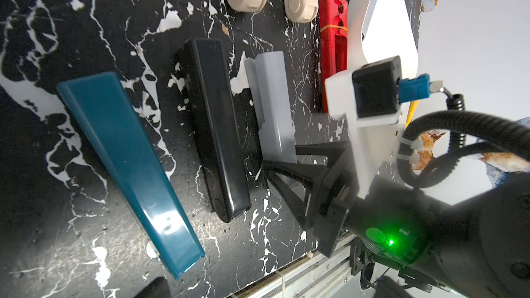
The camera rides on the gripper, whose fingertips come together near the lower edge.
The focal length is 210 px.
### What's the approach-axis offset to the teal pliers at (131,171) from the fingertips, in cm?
around 4.9 cm

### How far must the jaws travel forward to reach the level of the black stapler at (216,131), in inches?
around 3.7 in

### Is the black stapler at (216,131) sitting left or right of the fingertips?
left

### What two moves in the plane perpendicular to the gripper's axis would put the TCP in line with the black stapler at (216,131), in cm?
4.3 cm left, then 3.8 cm up

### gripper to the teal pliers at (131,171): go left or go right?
left

